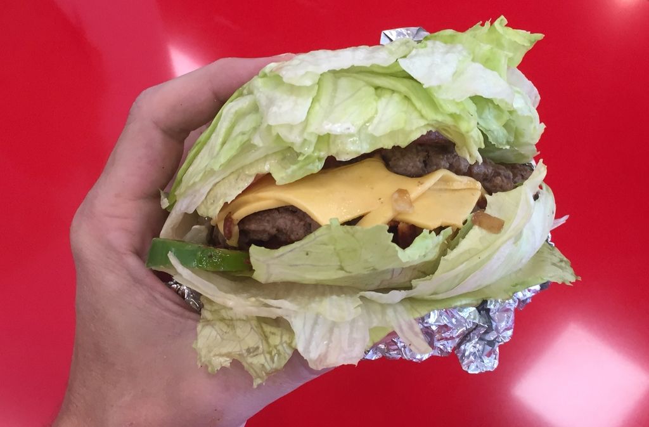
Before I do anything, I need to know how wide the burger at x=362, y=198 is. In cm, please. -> About 11.4 centimeters
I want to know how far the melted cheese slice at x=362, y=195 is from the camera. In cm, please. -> About 18.5 centimeters
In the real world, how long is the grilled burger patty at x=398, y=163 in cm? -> About 9.8 centimeters
